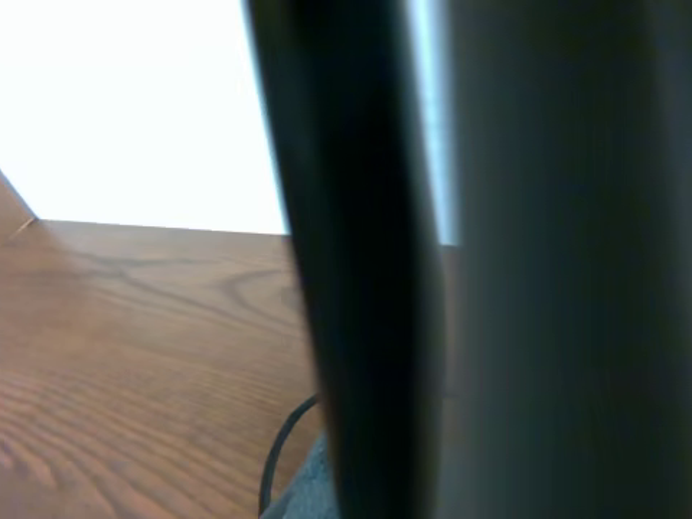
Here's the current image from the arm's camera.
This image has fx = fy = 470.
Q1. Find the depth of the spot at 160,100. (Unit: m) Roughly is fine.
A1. 0.56m

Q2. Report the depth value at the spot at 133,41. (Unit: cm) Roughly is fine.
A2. 52cm

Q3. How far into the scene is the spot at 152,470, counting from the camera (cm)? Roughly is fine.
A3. 39cm

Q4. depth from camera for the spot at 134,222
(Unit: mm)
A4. 752mm

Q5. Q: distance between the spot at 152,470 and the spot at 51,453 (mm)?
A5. 114mm

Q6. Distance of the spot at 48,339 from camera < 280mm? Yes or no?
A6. no

